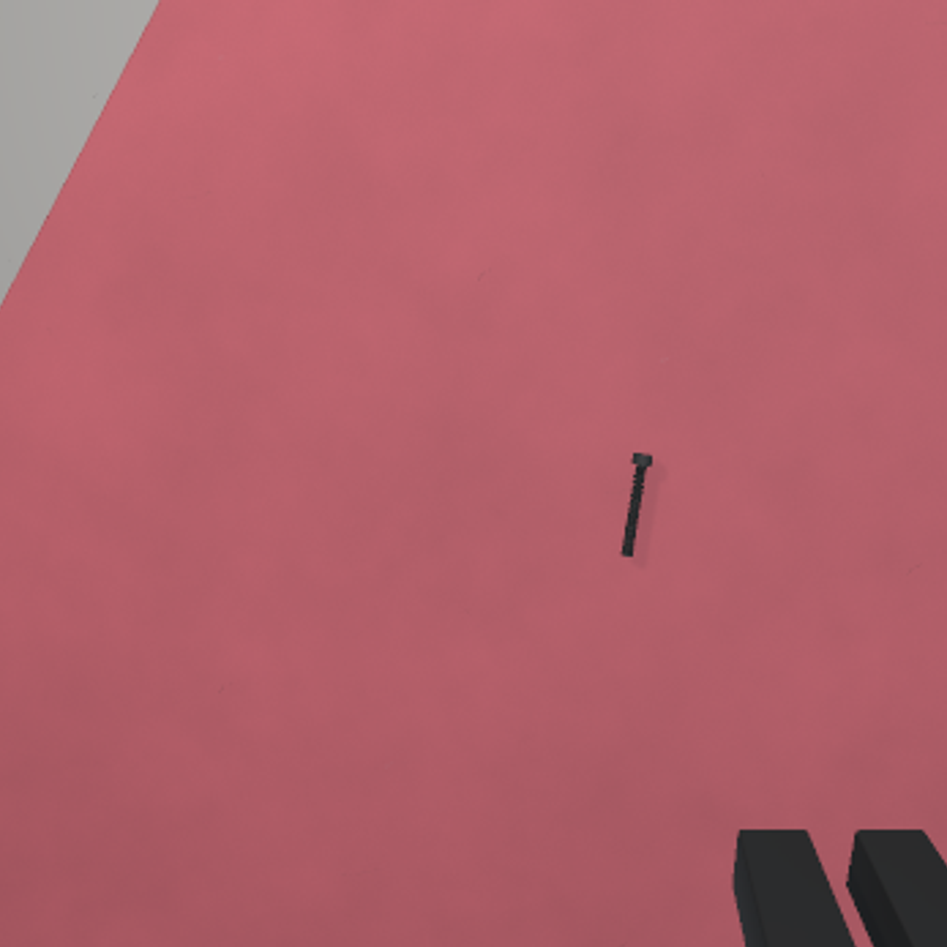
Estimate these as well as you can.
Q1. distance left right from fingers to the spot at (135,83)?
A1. Left 16.3 cm.

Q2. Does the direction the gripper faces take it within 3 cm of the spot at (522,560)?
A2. No.

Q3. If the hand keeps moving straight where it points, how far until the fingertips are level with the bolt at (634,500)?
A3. 15.9 cm.

